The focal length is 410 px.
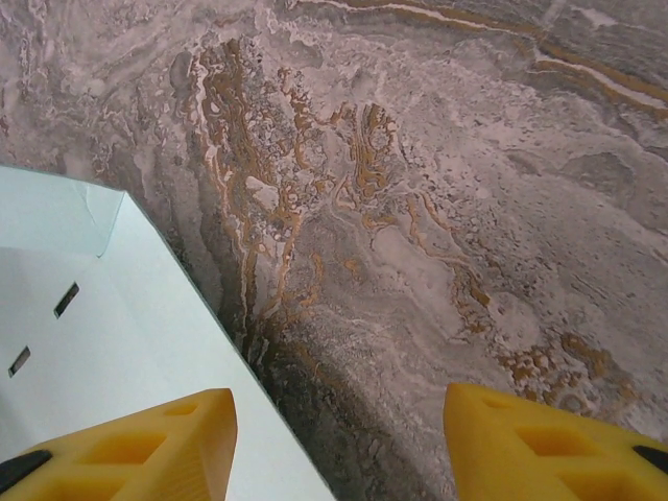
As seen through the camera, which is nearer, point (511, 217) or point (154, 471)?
point (154, 471)

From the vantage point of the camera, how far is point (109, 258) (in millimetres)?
167

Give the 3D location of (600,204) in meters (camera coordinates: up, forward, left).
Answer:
(0.013, 0.110, -0.072)

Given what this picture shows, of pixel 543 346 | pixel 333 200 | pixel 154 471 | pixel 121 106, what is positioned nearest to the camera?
pixel 154 471

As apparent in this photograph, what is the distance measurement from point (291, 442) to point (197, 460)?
61 mm

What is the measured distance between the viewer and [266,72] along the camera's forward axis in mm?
151

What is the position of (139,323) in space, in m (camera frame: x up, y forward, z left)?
(-0.029, 0.161, 0.078)

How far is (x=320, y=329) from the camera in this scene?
0.452 ft

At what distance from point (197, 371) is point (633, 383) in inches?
5.30

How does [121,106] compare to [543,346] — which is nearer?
[543,346]

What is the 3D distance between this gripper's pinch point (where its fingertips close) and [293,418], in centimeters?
5.4

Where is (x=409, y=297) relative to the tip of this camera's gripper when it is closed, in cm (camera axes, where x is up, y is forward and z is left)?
(2.1, 3.4, -2.2)

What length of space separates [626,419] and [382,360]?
0.218 ft

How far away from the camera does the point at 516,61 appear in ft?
0.394

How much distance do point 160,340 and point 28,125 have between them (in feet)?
0.440

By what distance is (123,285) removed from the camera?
0.538 ft

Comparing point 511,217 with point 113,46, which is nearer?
point 511,217

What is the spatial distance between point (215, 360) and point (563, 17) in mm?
153

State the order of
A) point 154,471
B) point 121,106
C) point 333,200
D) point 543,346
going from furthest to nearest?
point 121,106
point 333,200
point 543,346
point 154,471

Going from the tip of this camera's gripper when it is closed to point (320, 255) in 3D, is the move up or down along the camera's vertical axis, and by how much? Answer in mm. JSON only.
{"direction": "up", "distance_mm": 34}

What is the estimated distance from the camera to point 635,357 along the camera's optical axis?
0.347 feet

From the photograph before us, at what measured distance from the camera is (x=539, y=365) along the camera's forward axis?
0.114 meters

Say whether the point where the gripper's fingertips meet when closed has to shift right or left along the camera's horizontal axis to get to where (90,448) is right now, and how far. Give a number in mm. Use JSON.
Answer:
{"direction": "left", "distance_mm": 41}

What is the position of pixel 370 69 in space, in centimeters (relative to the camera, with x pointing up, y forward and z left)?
(6.1, 13.6, -1.2)

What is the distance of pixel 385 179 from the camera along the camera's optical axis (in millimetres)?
132

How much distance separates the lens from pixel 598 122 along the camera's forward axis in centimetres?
11.2

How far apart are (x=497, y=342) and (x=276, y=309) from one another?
0.073m
